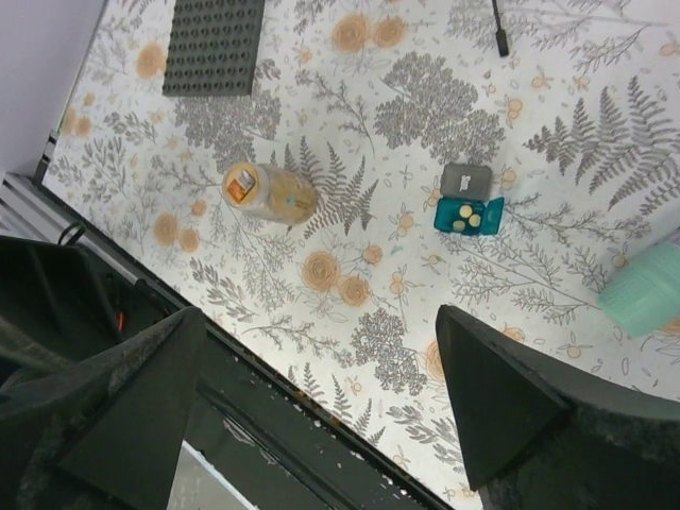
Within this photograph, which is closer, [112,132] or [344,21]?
[344,21]

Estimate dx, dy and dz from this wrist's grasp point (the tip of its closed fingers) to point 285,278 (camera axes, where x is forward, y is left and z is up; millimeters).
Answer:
(326, 50, -5)

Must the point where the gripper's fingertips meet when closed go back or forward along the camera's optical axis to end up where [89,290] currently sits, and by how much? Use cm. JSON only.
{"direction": "forward", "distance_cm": 4.2}

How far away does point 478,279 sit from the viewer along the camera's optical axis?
1.299 feet

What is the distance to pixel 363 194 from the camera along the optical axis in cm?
44.4

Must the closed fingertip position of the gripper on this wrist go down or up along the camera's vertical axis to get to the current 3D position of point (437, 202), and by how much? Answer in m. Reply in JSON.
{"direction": "up", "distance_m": 0.065}

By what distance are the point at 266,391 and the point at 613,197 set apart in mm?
362

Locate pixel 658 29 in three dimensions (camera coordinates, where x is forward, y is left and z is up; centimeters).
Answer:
(35.3, -23.8, 16.9)

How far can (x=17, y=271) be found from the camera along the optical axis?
0.579ft

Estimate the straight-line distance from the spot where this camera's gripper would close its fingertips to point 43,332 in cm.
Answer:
10.0

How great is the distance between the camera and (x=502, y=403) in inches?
3.85

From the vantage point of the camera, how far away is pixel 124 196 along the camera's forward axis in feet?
1.903

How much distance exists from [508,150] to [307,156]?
0.192 metres

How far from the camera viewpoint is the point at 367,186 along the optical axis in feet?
1.452

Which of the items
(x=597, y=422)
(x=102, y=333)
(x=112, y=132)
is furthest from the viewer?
(x=112, y=132)

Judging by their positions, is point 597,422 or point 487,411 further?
point 487,411

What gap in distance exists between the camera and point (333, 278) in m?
0.452

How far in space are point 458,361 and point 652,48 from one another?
354 millimetres

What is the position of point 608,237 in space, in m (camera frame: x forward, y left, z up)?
(0.359, -0.205, 0.013)

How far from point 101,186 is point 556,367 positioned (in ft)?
2.078

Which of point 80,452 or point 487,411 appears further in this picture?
point 487,411

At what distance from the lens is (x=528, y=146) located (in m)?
0.385

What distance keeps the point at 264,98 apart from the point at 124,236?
0.834ft

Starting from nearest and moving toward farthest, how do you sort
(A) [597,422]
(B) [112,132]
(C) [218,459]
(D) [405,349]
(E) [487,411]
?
(A) [597,422] < (E) [487,411] < (D) [405,349] < (C) [218,459] < (B) [112,132]

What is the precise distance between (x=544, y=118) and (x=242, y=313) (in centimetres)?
34.3

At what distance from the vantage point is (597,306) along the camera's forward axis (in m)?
0.359

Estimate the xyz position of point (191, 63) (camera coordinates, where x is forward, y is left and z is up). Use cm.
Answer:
(53.5, 17.5, 22.6)
